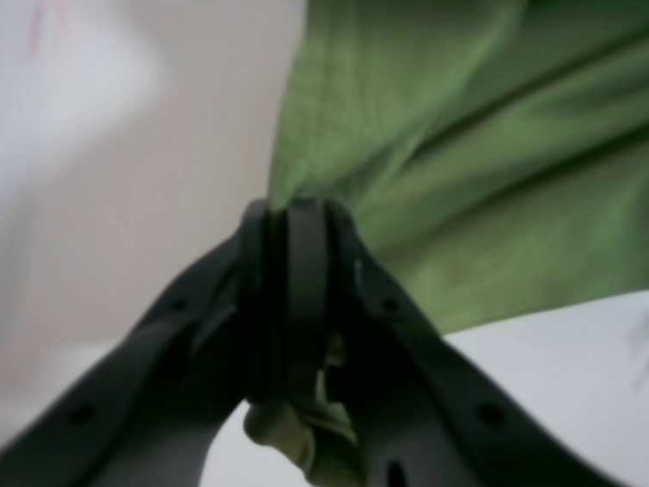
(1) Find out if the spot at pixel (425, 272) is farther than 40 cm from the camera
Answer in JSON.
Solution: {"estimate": false}
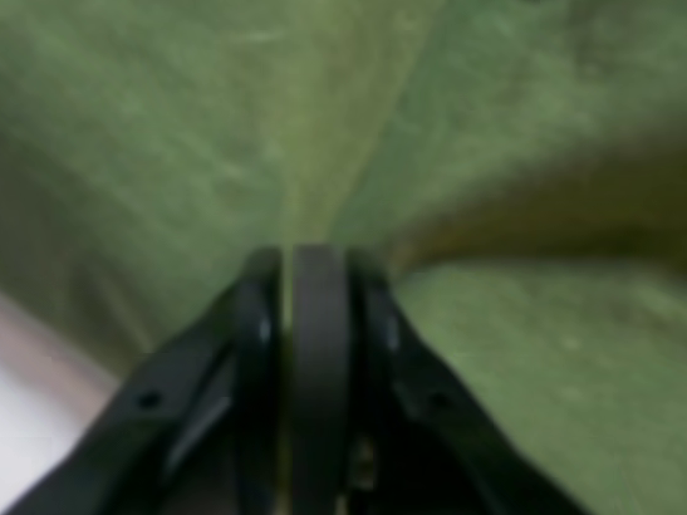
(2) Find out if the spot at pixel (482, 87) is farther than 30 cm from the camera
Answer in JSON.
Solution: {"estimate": false}
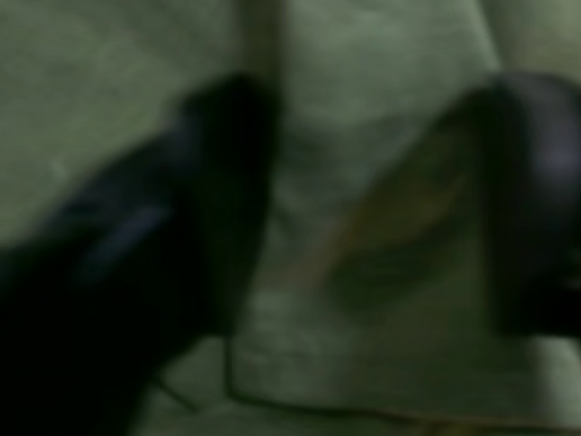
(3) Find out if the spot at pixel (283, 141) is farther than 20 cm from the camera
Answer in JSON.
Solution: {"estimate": false}
